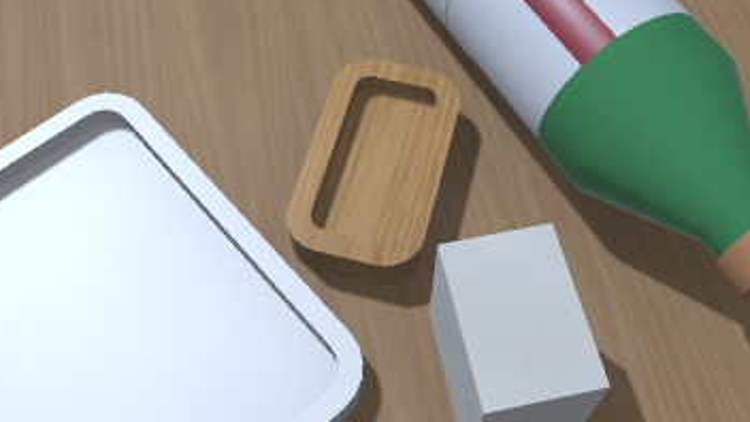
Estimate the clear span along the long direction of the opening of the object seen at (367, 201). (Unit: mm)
Approx. 69mm
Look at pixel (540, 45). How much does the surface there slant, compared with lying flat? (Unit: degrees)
Approx. 51 deg
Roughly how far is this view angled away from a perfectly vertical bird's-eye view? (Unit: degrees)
Approx. 29 deg
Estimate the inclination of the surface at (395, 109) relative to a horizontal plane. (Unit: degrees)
Approx. 0 deg
